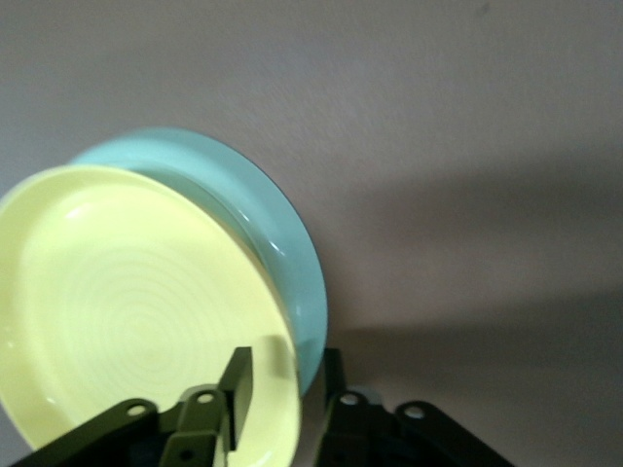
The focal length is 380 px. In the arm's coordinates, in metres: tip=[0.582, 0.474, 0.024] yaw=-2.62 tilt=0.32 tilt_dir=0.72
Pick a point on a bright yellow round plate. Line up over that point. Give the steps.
Bright yellow round plate: at (130, 296)
Where the gripper would land: (291, 368)
Offset right in the image ≈ -0.090 m
Offset up in the image ≈ 0.023 m
Image right, in the arm's axes = (cos(yaw), sin(yaw)) = (cos(-2.62), sin(-2.62)) = (-0.867, -0.498)
Image up, in the arm's axes = (-sin(yaw), cos(yaw)) = (0.498, -0.867)
Move = offset right × image right + offset up × image up = -0.090 × (-0.867, -0.498) + 0.023 × (0.498, -0.867) = (0.089, 0.025) m
New position = tip + move = (0.582, 0.474) + (0.089, 0.025) = (0.671, 0.499) m
Distance to move = √(0.089² + 0.025²) = 0.092 m
Lined up already (within 0.02 m)? 0.092 ≥ 0.02, so no
